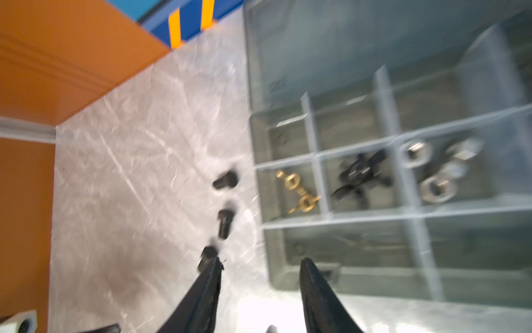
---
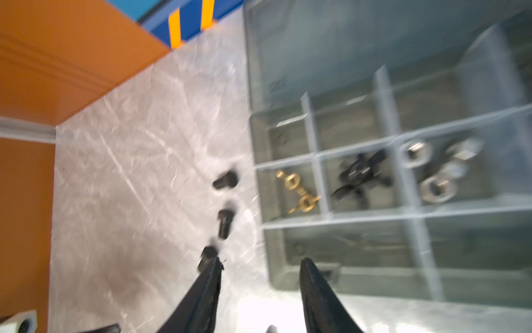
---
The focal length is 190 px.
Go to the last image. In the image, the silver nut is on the right.
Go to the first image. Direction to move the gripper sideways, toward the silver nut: right.
